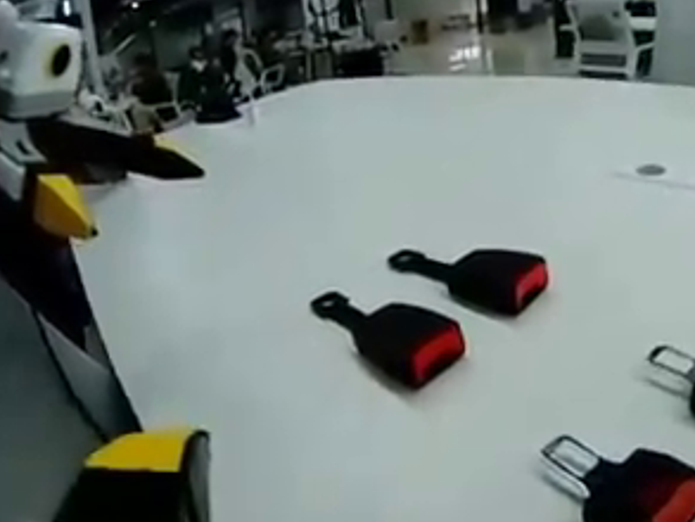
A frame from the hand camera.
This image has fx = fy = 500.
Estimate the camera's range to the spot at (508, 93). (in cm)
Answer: about 109.7 cm
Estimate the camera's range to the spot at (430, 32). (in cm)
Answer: about 597.6 cm
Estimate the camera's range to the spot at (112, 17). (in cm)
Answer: about 573.1 cm
